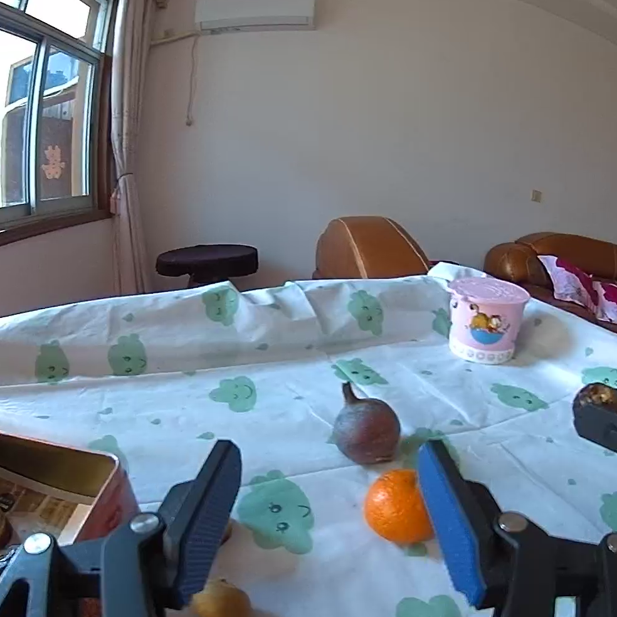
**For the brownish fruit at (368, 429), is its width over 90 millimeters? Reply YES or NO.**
NO

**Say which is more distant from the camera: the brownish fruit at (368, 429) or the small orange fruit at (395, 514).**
The brownish fruit

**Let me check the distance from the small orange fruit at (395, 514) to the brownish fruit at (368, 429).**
Approximately 7.1 centimeters

